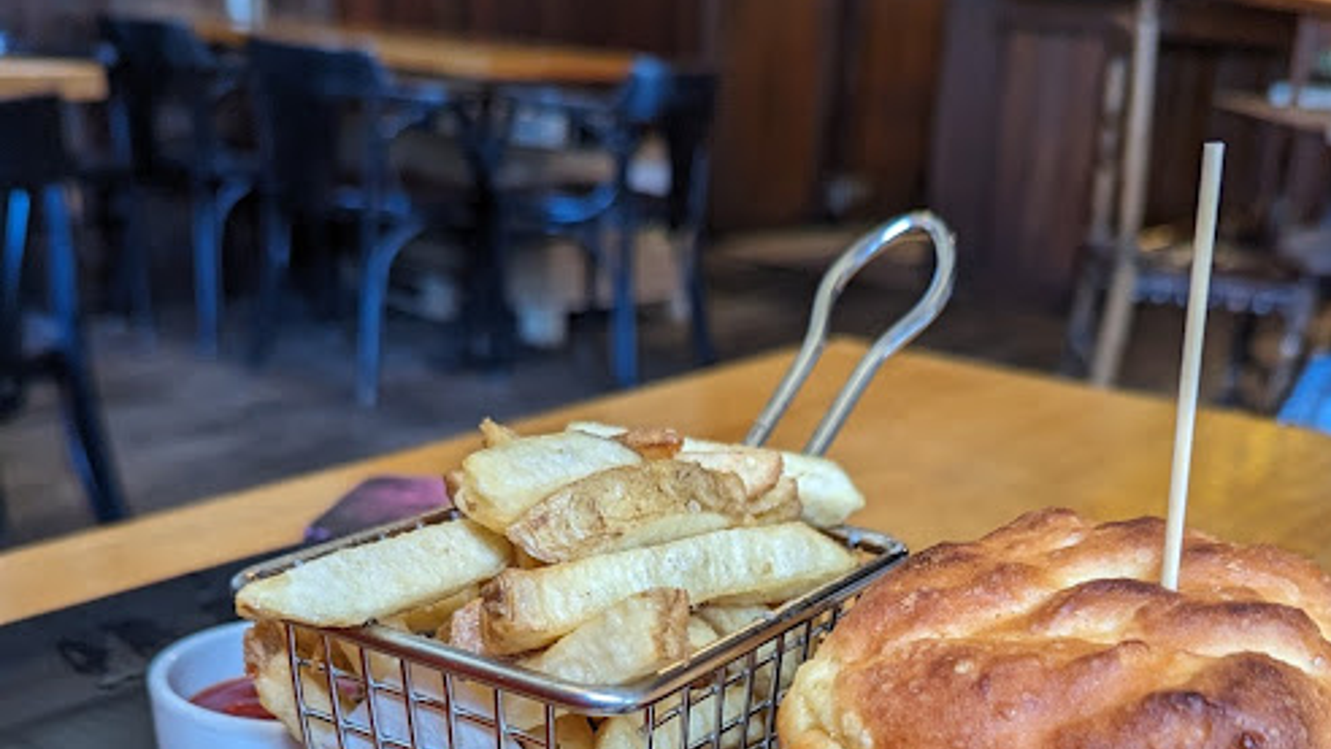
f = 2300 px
**Question:** distance from the french fry at (661, 566) to the wooden skewer at (1194, 366)?
**Answer:** ~10.7 centimeters.

**Question:** How far does the wooden skewer at (1194, 366) lie from the point of view of this shot?
**Answer:** ~43.1 centimeters.

**Question:** Report the depth value at the french fry at (661, 566).
**Answer:** ~43.0 centimeters.

**Question:** Report the depth value at the surface at (461, 577).
**Answer:** ~44.4 centimeters.

**Question:** the depth at the surface at (423, 731)?
**Answer:** ~43.3 centimeters.

